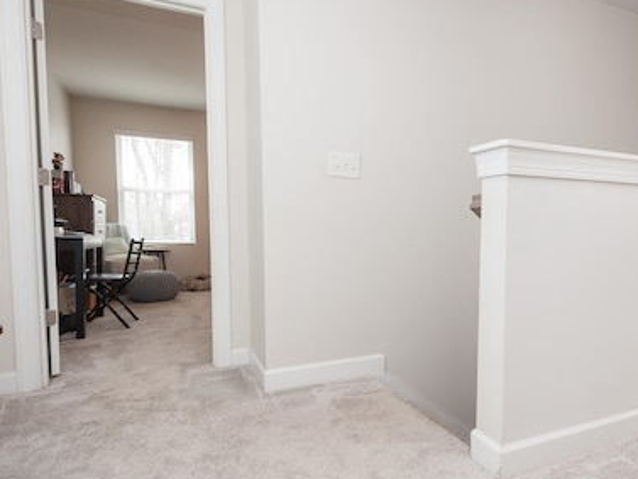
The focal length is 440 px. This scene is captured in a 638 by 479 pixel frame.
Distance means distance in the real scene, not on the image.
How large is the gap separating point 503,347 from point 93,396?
1.86 metres

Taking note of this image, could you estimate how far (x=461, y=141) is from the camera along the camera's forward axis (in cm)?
244

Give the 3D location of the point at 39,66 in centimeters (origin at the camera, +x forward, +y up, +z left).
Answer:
(245, 84, 133)

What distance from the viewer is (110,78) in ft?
19.0

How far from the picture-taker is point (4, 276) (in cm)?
230

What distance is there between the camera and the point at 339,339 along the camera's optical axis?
7.24ft

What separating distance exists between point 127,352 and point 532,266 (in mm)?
2548

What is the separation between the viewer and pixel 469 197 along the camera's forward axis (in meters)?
2.44

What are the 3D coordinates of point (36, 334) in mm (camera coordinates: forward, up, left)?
(2315, -457, 1297)

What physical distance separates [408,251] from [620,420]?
1.25m

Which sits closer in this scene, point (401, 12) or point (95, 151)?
point (401, 12)

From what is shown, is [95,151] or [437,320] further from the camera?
[95,151]

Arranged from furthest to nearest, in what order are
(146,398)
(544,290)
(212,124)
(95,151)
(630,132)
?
1. (95,151)
2. (630,132)
3. (212,124)
4. (146,398)
5. (544,290)

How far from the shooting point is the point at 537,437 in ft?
4.22

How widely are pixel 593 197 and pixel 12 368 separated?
260 cm

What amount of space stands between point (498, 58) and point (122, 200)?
581 cm

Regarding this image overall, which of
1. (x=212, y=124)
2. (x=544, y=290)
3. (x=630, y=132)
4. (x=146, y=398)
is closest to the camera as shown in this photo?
(x=544, y=290)

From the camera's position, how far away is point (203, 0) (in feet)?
8.13

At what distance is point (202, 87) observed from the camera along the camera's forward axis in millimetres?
5913

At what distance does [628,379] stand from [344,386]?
1218mm

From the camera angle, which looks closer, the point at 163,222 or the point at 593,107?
the point at 593,107

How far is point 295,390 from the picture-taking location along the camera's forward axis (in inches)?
82.5

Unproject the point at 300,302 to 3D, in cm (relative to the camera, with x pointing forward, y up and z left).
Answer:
(216, -31, 7)
